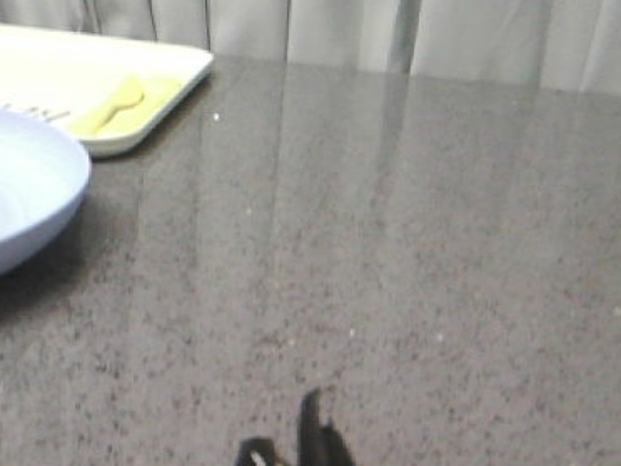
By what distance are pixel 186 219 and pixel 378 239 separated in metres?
0.095

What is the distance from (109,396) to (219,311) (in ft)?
0.226

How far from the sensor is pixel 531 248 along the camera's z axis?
0.412 meters

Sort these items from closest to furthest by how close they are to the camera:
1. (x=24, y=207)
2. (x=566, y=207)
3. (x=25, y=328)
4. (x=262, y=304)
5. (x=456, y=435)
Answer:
1. (x=456, y=435)
2. (x=25, y=328)
3. (x=262, y=304)
4. (x=24, y=207)
5. (x=566, y=207)

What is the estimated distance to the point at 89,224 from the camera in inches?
15.28

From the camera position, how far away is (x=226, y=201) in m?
0.430

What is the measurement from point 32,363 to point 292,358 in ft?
0.298

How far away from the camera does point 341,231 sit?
407mm

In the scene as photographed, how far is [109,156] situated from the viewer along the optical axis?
47.2 centimetres

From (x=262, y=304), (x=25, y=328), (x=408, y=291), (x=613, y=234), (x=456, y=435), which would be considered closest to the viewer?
(x=456, y=435)

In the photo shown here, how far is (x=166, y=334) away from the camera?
303 mm

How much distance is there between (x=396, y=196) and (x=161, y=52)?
0.310 meters

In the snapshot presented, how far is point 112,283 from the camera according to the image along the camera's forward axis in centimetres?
33.6

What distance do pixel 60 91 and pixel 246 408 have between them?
388 mm

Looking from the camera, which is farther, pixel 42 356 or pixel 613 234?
pixel 613 234

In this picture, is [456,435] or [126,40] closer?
[456,435]

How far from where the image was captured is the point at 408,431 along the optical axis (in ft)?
0.861

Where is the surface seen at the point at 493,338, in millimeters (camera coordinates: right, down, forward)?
(72, 41, 324)

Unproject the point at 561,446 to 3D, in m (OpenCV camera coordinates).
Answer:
(0.080, 0.068, 0.264)

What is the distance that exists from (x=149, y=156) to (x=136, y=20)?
0.312 metres

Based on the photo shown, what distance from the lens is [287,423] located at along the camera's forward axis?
0.856ft

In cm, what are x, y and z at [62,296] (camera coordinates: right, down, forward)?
(-9.8, 2.5, 32.1)

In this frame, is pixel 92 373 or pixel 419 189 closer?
pixel 92 373
